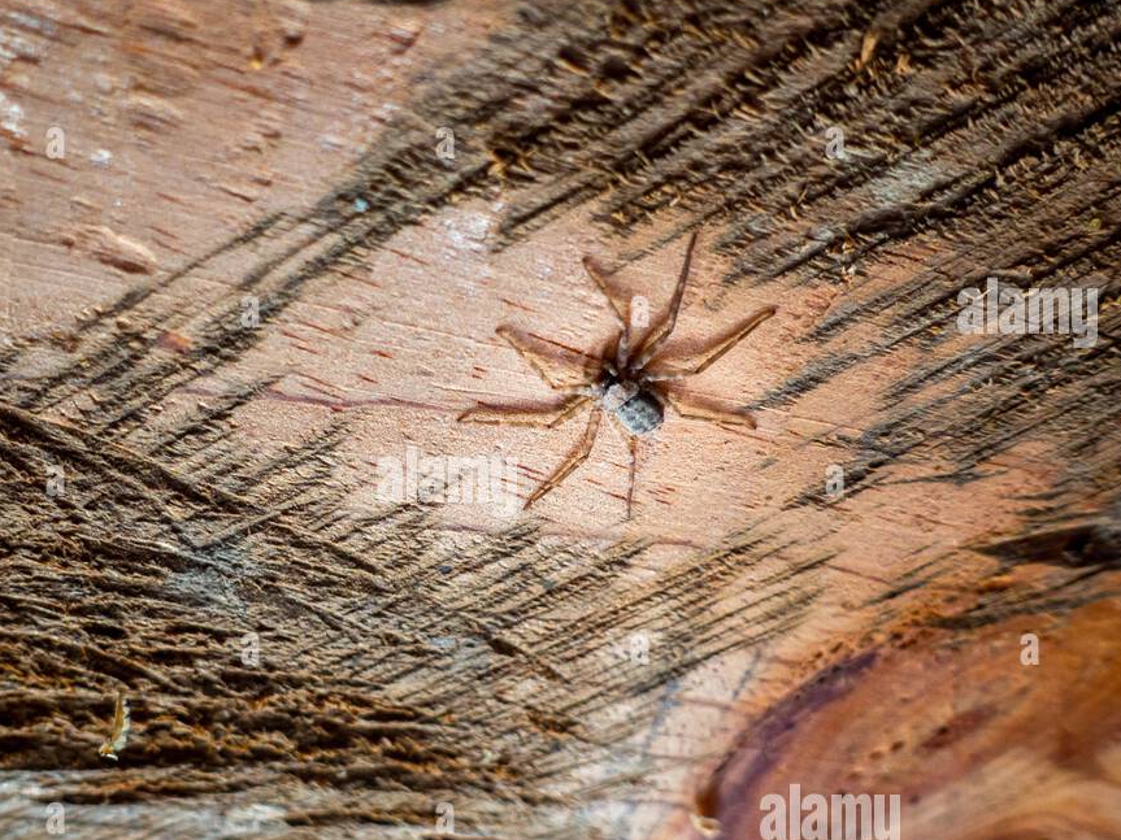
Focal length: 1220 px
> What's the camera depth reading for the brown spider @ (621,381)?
3.5 inches
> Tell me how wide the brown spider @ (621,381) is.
1.0 inches
